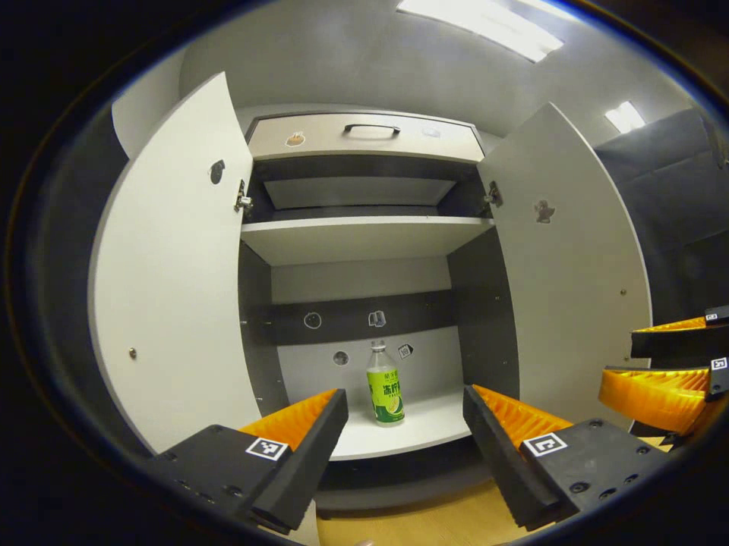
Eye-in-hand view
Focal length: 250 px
Query: Looking at this photo, what's the depth of the shelved bottle at (x=385, y=385)? Roughly is fine.
Result: 42 centimetres
Query: Would you say the point at (x=430, y=130) sits under 20 centimetres away from the camera? Write 1 for yes and 0 for no.
Result: 0
Query: Estimate the camera's range to the point at (x=484, y=279). Roughly is fine.
Result: 50 centimetres
Query: Please identify which of the point at (x=504, y=427) and the point at (x=323, y=280) is nearest the camera.
Result: the point at (x=504, y=427)
Query: I'd like the distance from the camera to the point at (x=286, y=367). Roughly is fine.
Result: 56 centimetres
Query: Measure the straight-line distance from the point at (x=430, y=130) to the point at (x=286, y=367). Roughly is fine.
Result: 75 centimetres
Query: Could you estimate how far the point at (x=344, y=159) is from the camera? Roughly is fine.
Result: 45 centimetres
